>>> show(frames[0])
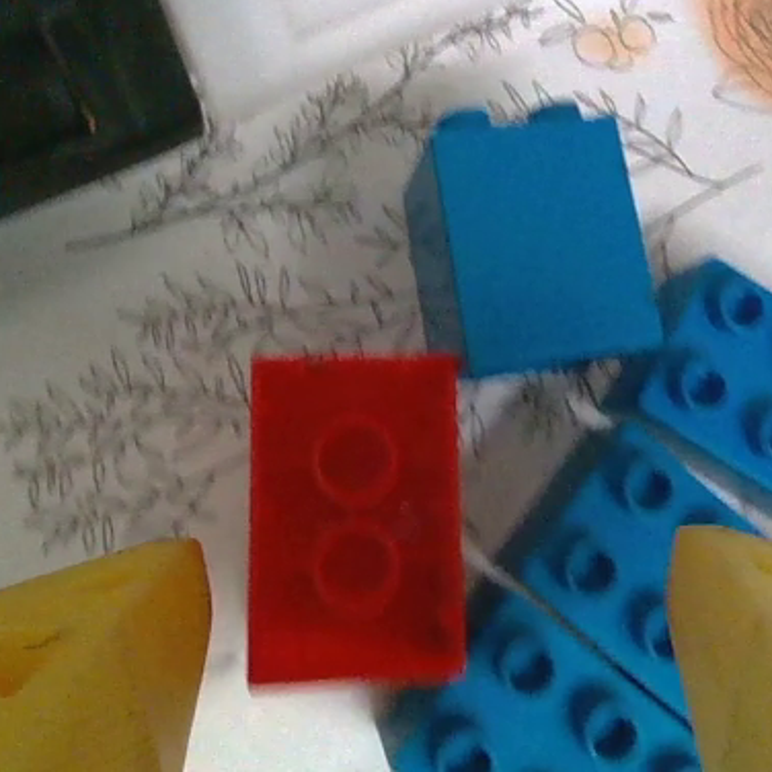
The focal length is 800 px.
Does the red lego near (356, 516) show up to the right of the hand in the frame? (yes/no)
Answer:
No
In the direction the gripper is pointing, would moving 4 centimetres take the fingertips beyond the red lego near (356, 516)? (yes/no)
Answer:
Yes
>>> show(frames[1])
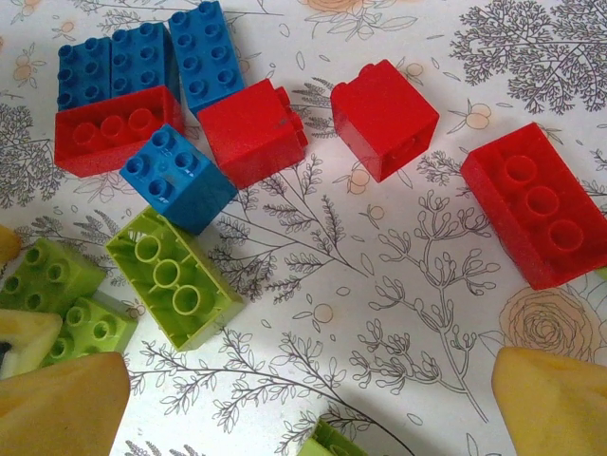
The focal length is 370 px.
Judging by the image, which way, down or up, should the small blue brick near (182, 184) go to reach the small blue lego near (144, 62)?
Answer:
Up
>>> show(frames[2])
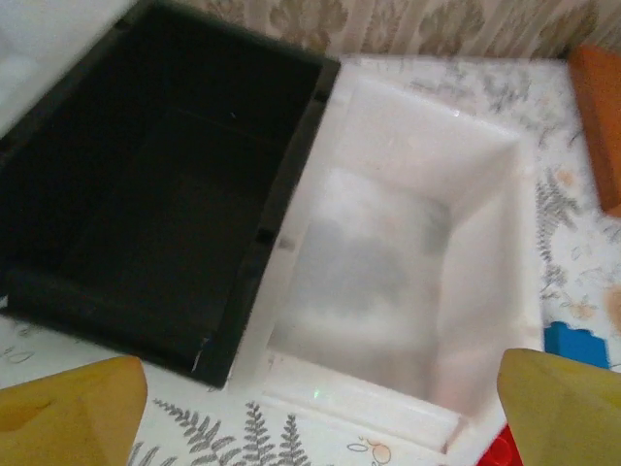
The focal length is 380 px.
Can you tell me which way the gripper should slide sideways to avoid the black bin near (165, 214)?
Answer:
Right
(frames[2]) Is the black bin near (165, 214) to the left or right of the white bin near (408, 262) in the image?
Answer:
Left
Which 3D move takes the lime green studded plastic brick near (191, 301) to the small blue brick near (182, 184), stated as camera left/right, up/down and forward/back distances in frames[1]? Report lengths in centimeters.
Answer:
0 centimetres left, 5 centimetres up, 1 centimetre back
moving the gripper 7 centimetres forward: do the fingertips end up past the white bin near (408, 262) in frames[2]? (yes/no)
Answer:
No
